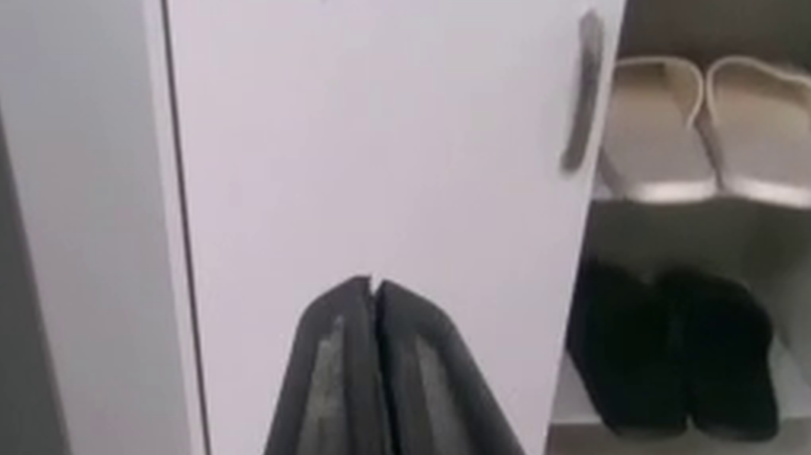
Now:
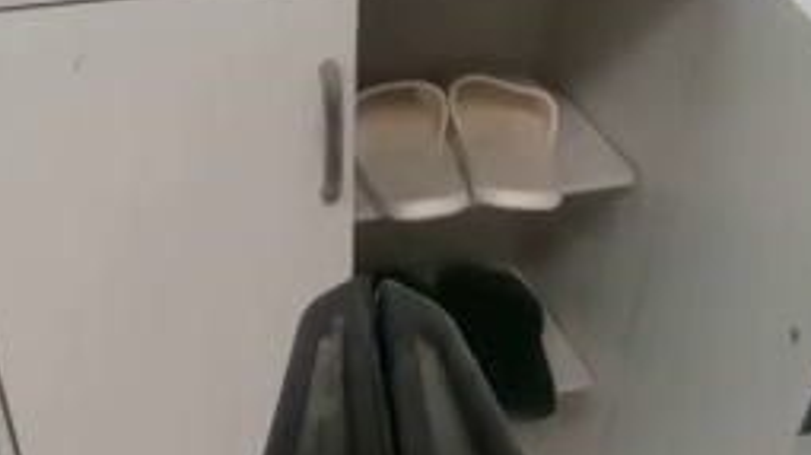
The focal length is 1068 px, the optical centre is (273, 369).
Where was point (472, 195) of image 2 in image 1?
[721, 184]
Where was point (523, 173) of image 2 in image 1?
[782, 166]
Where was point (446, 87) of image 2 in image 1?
[704, 67]
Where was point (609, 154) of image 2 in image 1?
out of view
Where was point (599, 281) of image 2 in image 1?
out of view
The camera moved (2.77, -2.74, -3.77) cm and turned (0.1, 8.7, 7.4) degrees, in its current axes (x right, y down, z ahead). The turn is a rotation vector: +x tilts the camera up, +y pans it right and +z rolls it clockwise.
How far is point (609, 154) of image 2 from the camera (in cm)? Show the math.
In image 1: out of view, so can't triangulate
Depth by eye ≈ 88.1 cm
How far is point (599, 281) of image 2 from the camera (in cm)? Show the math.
In image 1: out of view, so can't triangulate
Depth by eye ≈ 96.0 cm
